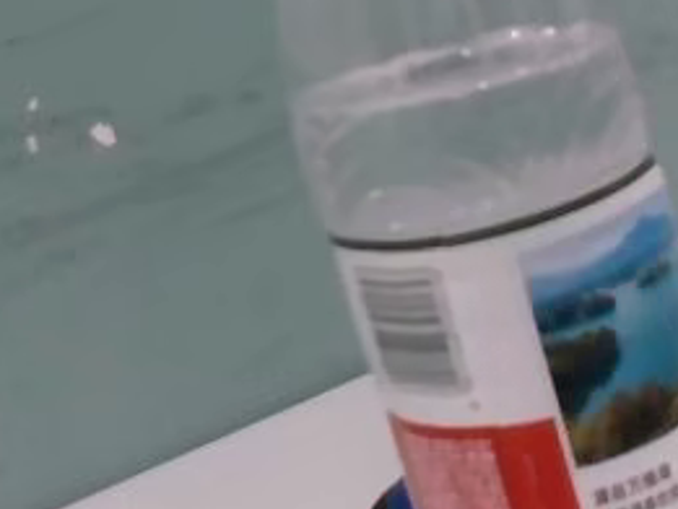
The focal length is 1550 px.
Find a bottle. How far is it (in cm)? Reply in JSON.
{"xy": [463, 94], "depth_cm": 27.4}
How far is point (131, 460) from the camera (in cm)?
58.2
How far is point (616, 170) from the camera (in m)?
0.279
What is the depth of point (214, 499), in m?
0.537
